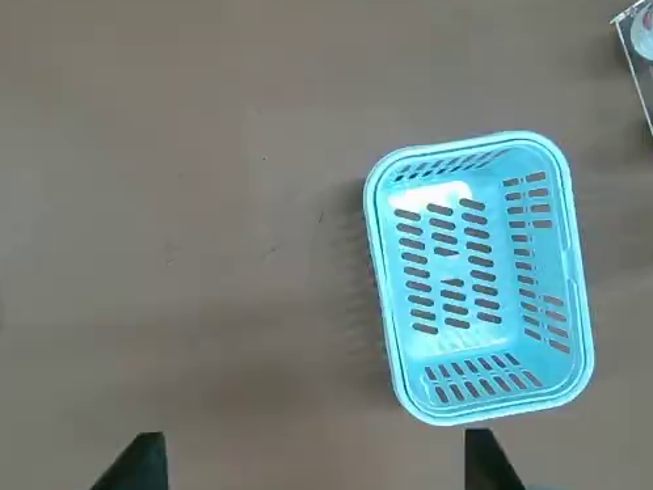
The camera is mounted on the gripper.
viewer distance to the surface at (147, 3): 24.8 inches
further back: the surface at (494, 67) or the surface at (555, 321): the surface at (494, 67)
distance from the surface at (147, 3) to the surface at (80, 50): 3.9 inches
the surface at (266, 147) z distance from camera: 25.0 inches
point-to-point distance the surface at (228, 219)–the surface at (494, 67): 15.0 inches
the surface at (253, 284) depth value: 25.2 inches
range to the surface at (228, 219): 25.1 inches
